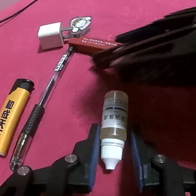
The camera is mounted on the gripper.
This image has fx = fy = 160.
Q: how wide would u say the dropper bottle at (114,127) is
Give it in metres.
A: 0.019 metres
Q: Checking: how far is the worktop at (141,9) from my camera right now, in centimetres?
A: 25.0 centimetres
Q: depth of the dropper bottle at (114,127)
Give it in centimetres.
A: 10.9 centimetres
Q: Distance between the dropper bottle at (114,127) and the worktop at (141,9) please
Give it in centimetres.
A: 22.8 centimetres
